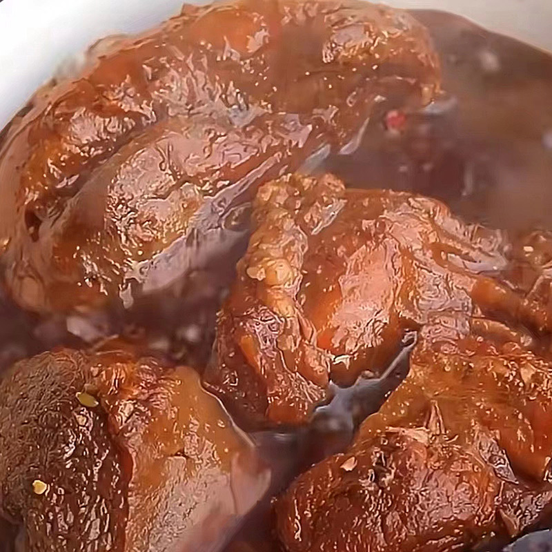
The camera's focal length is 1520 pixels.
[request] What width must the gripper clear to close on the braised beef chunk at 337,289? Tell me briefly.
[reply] The estimated width of the braised beef chunk at 337,289 is 5.1 cm.
